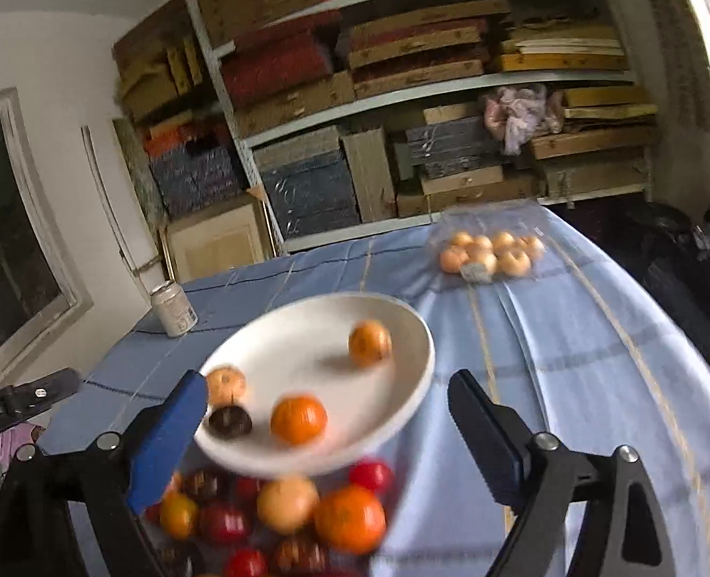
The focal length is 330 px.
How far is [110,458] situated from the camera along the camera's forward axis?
5.6cm

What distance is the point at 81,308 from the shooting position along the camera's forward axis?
3.602 ft

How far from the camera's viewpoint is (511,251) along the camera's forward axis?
1.340 ft

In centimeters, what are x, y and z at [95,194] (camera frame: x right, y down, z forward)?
(-124.3, -46.1, 115.7)

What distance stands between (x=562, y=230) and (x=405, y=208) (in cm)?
93.9

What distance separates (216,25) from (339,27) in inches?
21.92

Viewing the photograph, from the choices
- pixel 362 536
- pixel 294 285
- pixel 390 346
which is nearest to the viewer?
pixel 362 536

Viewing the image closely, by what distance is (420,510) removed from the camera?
186 millimetres

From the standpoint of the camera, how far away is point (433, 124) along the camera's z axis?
1.18m

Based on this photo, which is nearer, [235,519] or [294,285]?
[235,519]

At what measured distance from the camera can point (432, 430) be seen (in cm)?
24.6

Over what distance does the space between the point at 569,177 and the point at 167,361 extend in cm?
143.8

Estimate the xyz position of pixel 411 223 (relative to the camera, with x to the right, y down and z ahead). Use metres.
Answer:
(0.243, -0.274, 1.365)

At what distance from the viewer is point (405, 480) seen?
20.9 cm

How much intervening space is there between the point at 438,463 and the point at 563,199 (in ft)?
4.26

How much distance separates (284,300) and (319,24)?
1.08 meters

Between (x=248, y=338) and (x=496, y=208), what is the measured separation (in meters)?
0.40

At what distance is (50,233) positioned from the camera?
96.3 centimetres

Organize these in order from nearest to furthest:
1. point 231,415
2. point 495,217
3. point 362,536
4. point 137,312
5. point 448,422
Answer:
point 362,536, point 448,422, point 231,415, point 495,217, point 137,312

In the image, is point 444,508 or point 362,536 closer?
point 362,536

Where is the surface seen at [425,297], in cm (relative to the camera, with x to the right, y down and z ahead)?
(9.4, 1.2, 42.6)

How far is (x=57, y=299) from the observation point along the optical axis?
100.8 cm
